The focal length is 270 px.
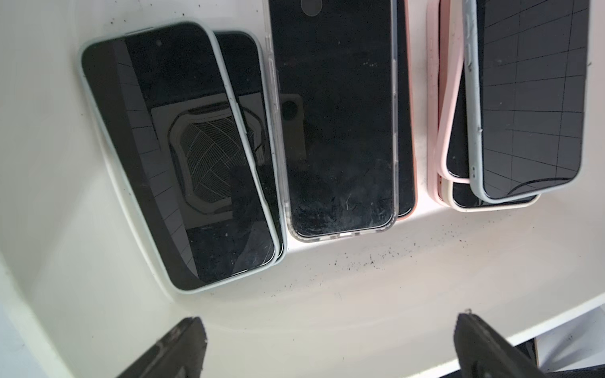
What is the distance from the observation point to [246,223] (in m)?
0.177

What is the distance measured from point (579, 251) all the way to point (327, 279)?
179 millimetres

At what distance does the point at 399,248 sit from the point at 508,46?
0.496 ft

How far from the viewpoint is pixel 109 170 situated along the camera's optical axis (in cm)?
16.7

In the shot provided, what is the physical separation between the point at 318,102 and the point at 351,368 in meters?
0.148

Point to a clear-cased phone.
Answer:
[331,100]

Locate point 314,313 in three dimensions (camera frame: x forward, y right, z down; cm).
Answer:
(20.3, 1.0, 8.6)

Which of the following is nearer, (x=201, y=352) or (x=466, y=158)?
(x=201, y=352)

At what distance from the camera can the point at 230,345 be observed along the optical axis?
18.7cm

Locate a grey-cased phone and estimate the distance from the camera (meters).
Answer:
(527, 66), 0.146 meters

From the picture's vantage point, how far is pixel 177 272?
0.181m

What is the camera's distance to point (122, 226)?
17.3 cm

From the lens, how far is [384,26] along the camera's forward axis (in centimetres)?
14.9

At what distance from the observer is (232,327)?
0.649 feet

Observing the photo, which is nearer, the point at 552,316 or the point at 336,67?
the point at 336,67

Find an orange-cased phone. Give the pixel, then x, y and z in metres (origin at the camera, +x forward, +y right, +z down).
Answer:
(408, 121), at (0.171, 0.071, -0.042)

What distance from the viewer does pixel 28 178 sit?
12.5cm

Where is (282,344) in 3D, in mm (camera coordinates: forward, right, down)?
(183, -12, 95)

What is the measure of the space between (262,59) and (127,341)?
0.167 meters
